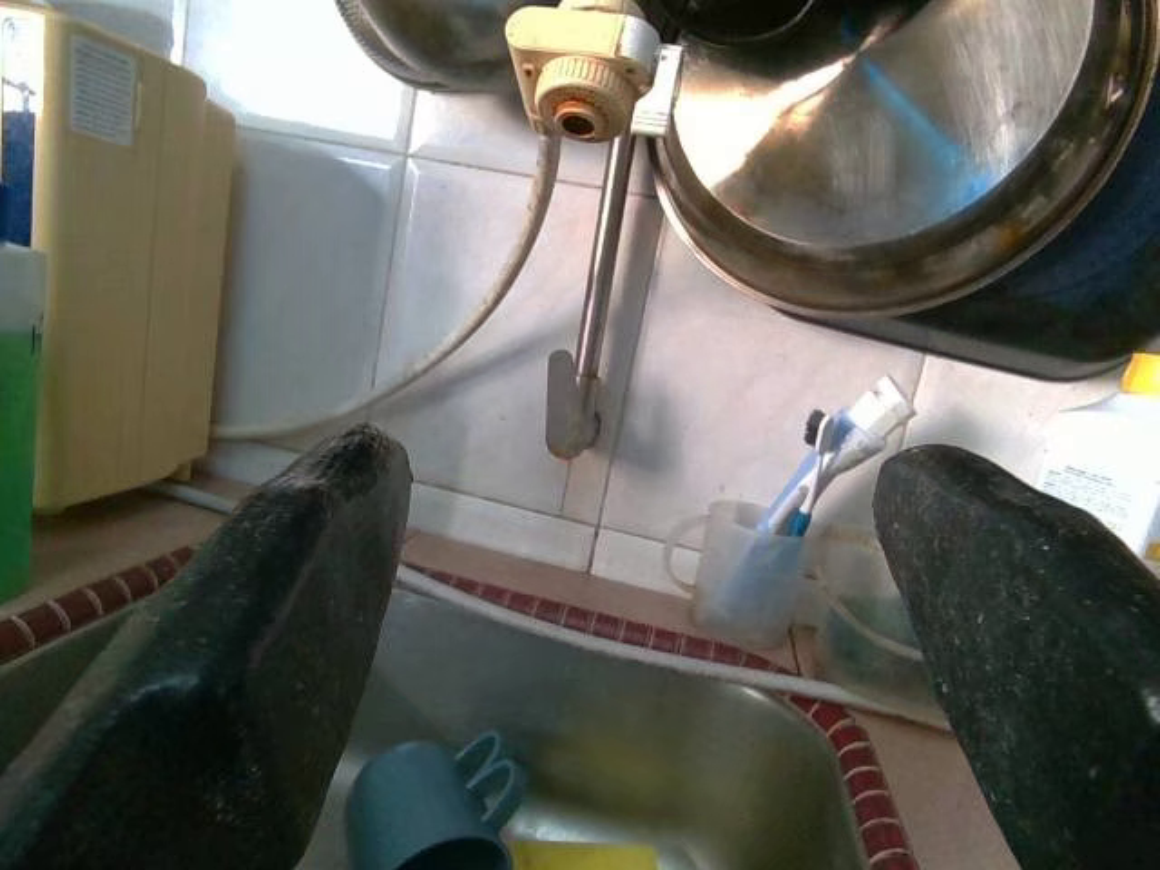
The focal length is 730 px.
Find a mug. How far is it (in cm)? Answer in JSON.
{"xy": [428, 807], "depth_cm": 39.8}
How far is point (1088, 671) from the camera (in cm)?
6.2
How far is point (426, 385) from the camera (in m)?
0.552
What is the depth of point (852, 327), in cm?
48.5
